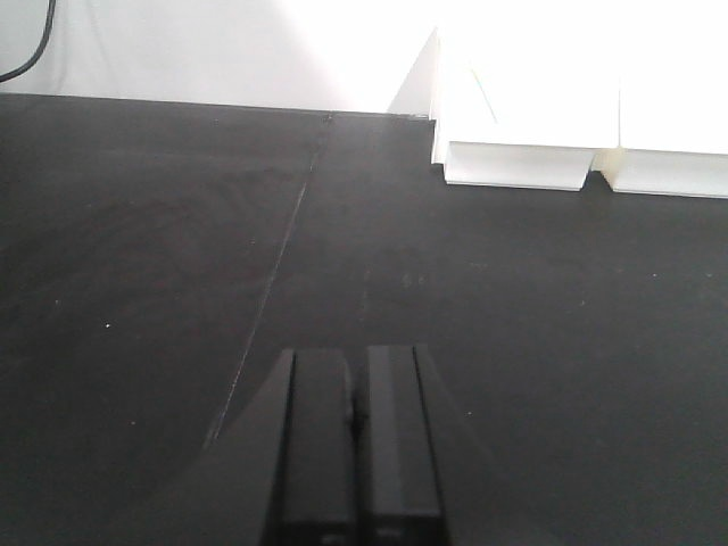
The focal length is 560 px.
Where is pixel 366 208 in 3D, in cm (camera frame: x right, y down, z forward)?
(1.3, -3.4, 50.2)

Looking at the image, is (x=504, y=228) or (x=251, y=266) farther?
(x=504, y=228)

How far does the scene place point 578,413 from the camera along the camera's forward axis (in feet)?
1.020

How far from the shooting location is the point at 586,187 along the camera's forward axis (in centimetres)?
54.2

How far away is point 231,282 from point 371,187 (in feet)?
0.623

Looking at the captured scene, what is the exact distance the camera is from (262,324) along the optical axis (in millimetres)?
366

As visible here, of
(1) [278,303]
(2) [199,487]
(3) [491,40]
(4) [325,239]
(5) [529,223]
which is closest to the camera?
(2) [199,487]

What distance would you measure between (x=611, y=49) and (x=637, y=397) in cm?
45.5

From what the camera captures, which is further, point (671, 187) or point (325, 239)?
point (671, 187)

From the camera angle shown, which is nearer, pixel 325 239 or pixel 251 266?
pixel 251 266

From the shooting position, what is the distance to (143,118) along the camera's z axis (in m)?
0.679

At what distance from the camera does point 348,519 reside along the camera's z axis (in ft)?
0.233

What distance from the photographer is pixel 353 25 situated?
67.7 centimetres

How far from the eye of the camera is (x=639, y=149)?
0.489 metres

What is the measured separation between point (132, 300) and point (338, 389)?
1.055 feet

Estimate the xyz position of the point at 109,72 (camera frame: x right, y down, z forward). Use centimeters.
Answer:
(-31.4, -22.6, 73.1)

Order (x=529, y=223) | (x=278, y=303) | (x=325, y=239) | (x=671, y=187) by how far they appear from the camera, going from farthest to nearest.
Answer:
(x=671, y=187)
(x=529, y=223)
(x=325, y=239)
(x=278, y=303)

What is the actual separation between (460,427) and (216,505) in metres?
0.038

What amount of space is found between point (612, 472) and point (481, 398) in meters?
0.072

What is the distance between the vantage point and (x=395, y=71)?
27.56 inches

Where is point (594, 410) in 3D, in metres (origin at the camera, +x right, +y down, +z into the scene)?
(0.134, 0.091, 0.313)

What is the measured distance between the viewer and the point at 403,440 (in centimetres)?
8.5

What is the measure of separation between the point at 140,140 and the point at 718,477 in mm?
588
